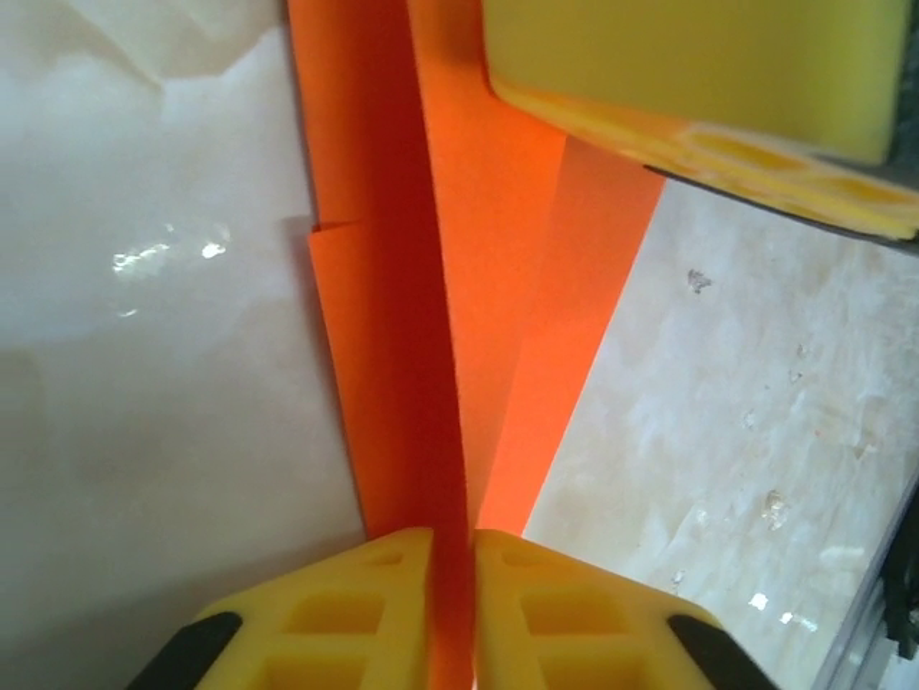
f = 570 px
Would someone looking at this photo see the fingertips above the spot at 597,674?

yep

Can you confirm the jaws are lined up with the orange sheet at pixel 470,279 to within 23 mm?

nope

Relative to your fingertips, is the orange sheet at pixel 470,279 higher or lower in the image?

higher

